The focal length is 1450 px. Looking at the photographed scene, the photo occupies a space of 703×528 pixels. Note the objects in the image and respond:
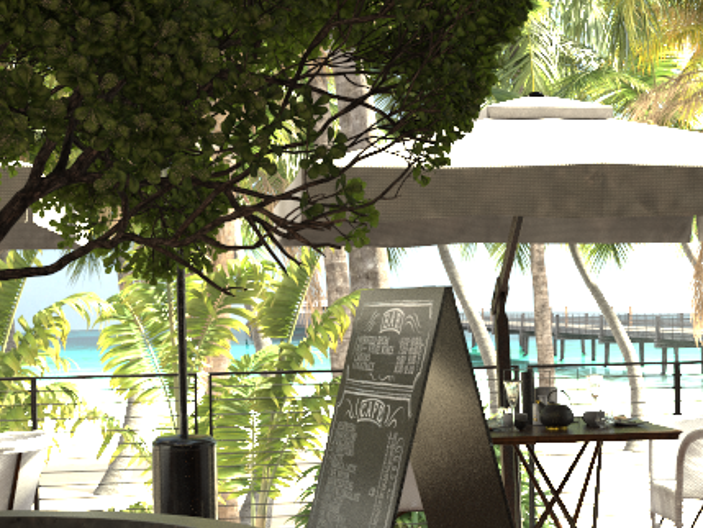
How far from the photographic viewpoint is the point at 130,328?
14386mm

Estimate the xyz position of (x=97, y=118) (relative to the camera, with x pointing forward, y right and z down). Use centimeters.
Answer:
(177, -30, -17)

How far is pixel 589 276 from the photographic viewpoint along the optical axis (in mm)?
38110

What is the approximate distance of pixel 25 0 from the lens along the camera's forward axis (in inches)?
63.9

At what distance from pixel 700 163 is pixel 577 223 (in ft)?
7.81

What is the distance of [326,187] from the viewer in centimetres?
559

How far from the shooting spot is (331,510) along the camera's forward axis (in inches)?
209

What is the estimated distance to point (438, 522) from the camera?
5565 millimetres

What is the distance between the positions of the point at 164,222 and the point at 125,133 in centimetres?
157

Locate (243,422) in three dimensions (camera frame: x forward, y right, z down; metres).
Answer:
(13.61, -1.01, 1.48)

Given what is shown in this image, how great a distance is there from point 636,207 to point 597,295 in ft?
106

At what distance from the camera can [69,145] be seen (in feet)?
9.31

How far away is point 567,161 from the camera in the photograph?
5.70 m

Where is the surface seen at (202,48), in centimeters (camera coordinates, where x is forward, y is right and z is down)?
(181, -18, -26)

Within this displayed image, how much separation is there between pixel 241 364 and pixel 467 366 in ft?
31.8

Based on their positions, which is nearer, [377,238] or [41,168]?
[41,168]

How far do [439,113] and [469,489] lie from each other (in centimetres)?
300

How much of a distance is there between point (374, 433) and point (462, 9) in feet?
9.74

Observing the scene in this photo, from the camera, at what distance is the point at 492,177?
565 centimetres
